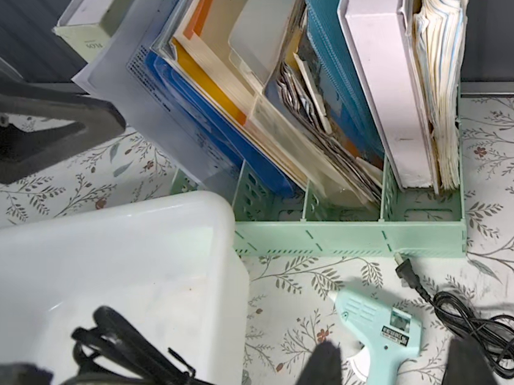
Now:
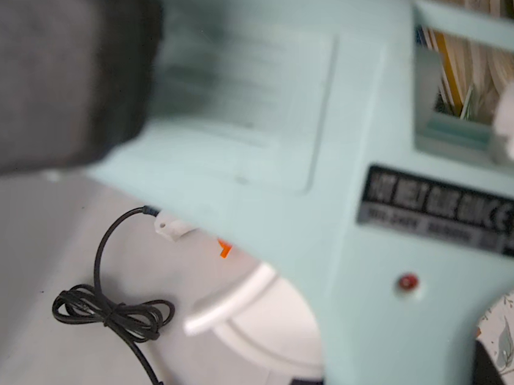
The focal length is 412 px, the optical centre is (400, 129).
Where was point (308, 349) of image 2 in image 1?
moved
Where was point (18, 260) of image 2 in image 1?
out of view
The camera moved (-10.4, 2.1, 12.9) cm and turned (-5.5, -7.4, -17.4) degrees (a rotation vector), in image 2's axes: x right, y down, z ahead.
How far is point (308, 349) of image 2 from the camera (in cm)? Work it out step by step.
In image 1: it moved, so can't triangulate
Estimated depth ≈ 8.4 cm
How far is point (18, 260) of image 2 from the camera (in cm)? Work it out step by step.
In image 1: out of view, so can't triangulate
Estimated depth ≈ 36.1 cm
